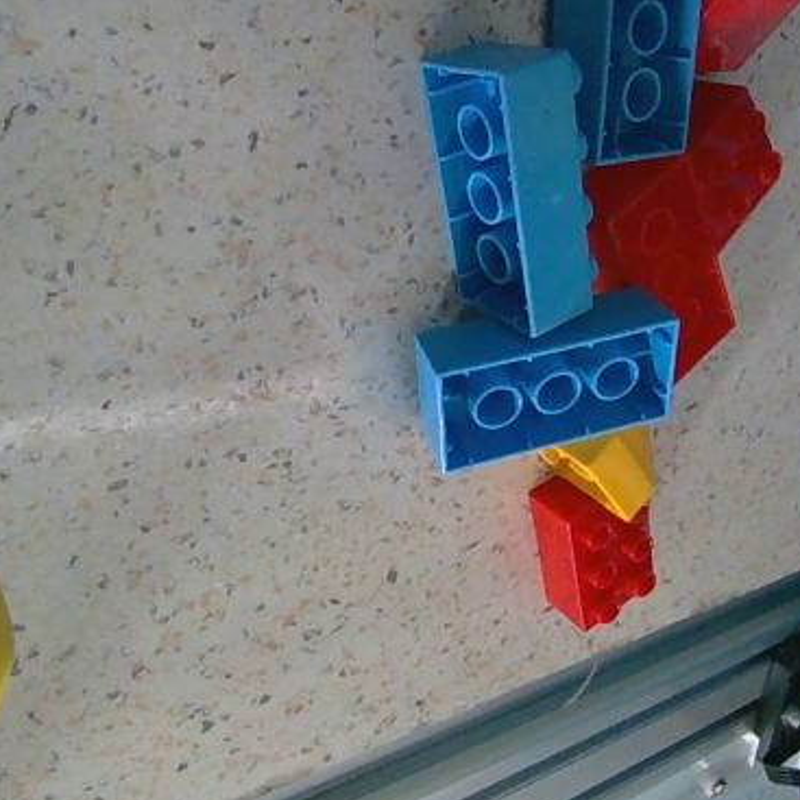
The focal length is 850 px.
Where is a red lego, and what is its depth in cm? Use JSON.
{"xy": [596, 554], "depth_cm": 26.2}
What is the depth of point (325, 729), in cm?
25.0
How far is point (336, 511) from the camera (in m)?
0.226
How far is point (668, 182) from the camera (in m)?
0.222
